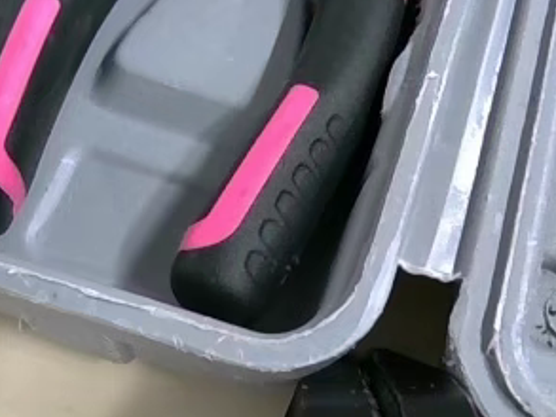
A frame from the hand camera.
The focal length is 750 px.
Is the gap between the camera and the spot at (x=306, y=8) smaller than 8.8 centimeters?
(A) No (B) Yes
(A)
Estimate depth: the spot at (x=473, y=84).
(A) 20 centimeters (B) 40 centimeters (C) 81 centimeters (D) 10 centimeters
(D)
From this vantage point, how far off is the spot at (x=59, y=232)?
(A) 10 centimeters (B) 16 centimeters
(A)
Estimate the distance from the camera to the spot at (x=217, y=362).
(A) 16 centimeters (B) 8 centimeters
(B)
